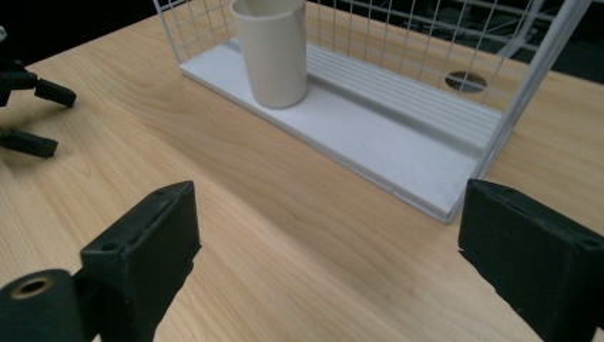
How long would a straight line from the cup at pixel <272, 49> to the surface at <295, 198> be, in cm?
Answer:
14.2
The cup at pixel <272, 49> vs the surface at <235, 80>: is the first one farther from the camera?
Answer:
No
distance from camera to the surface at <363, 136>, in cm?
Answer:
31.0
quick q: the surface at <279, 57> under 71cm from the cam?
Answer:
Yes
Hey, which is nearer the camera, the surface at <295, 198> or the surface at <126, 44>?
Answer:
surface at <295, 198>
